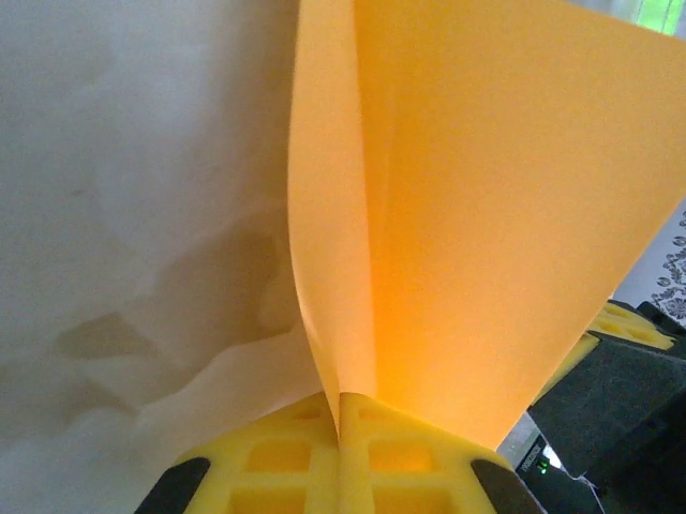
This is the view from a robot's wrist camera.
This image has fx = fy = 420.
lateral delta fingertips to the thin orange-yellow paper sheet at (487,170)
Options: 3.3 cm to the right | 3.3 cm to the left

3.3 cm to the right

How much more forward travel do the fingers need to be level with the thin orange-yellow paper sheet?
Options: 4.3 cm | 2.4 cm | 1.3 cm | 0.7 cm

2.4 cm

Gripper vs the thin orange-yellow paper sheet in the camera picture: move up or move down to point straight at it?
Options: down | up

up

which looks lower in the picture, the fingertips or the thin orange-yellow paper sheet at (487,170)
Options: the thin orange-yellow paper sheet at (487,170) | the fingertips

the fingertips

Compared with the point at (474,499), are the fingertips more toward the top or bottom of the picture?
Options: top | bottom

top

